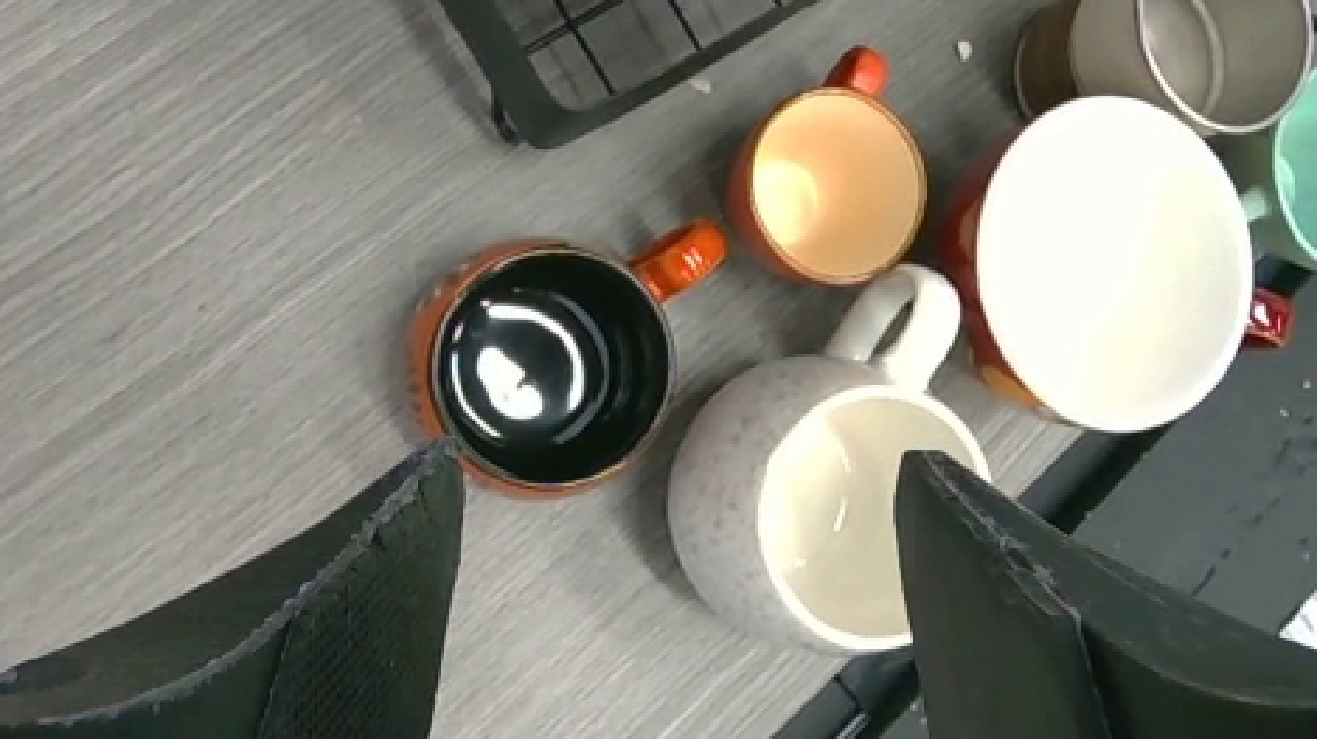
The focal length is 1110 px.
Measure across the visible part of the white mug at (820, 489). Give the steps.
Physical size ≈ 12.5 cm
Edge pixels: (753, 630), (926, 267)
Apparent size = √((926 - 753)² + (630 - 267)²) = 402 px
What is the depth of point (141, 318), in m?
0.339
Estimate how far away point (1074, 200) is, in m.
0.371
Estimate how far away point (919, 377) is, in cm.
34.3
